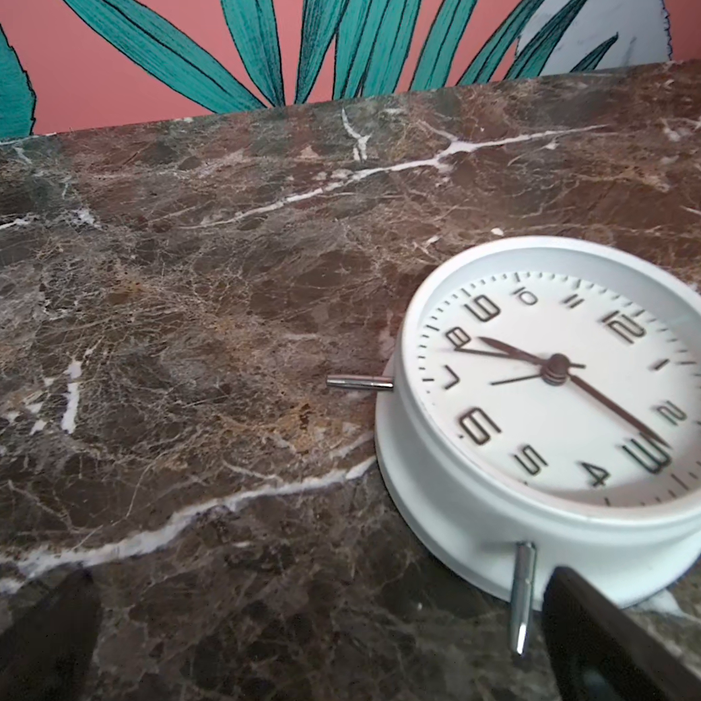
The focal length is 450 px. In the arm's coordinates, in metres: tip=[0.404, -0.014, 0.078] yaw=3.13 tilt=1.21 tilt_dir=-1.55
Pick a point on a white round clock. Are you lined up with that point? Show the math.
White round clock: pixel (570, 421)
Where the gripper would land if lowered vertically: (332, 655)
Offset right in the image ≈ 0.076 m
Offset up in the image ≈ 0.047 m
Image right, in the arm's axes = (cos(yaw), sin(yaw)) = (cos(3.13), sin(3.13)) = (-1.000, 0.012)
Image up, in the arm's axes = (-sin(yaw), cos(yaw)) = (-0.012, -1.000)
Move = offset right * image right + offset up * image up = 0.076 * (-1.000, 0.012) + 0.047 * (-0.012, -1.000) = (-0.077, -0.046) m
New position = tip + move = (0.404, -0.014) + (-0.077, -0.046) = (0.327, -0.060) m
Distance to move = sqrt((-0.077)^2 + (-0.046)^2) = 0.090 m
Lined up (within 0.02 m)? 0.090 >= 0.02, so no
